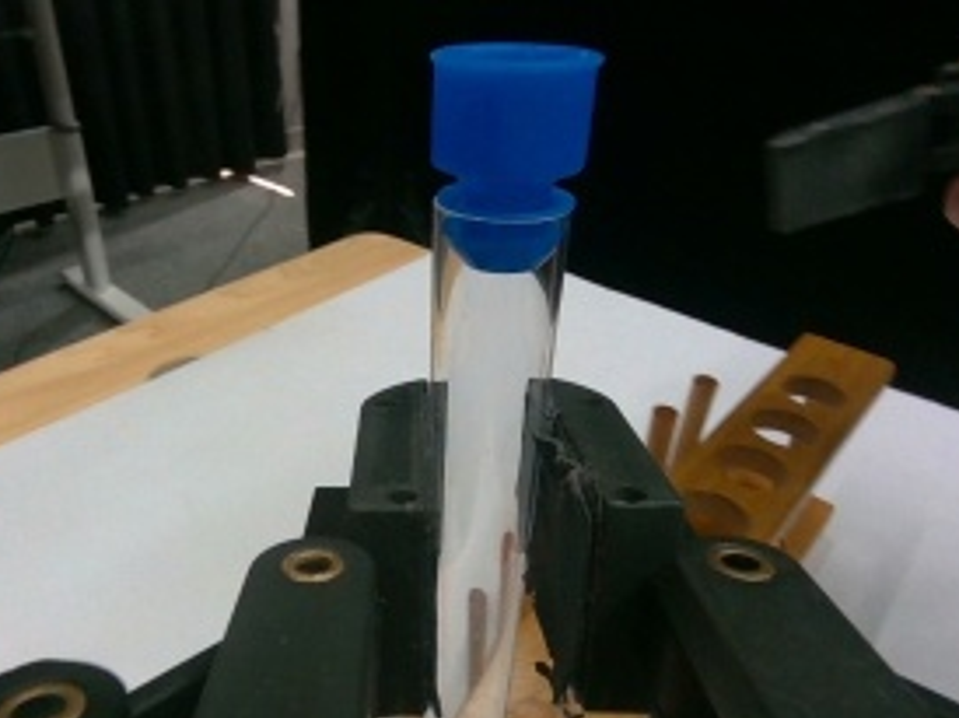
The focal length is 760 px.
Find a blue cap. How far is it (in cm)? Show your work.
Position in the image: (516, 89)
Endpoints: (432, 131), (589, 131)
Apparent size = 589 - 432 = 157 px
Physical size ≈ 1.3 cm
Depth = focal length * physical size / apparent size = 760 * 1.3 / 157 = 6.3 cm
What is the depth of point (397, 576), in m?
0.079
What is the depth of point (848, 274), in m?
0.842
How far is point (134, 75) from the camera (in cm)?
205.3
